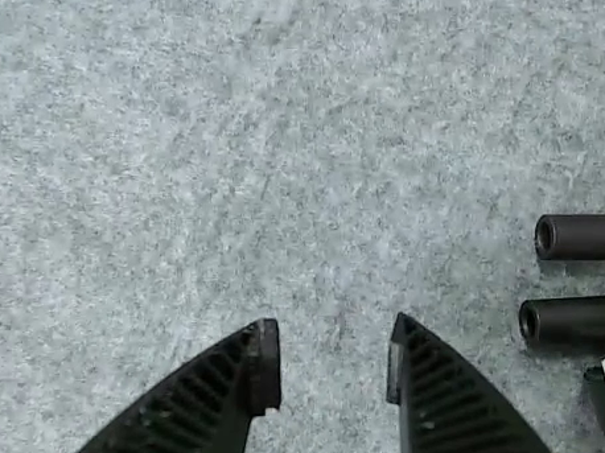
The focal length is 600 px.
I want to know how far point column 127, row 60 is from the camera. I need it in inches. About 9.3 in
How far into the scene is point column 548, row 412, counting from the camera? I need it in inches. About 9.0 in
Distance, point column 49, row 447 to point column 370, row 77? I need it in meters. About 0.187 m
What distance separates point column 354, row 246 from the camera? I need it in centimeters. About 23.3 cm
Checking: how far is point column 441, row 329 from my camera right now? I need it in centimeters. About 23.1 cm
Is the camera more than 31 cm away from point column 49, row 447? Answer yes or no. No
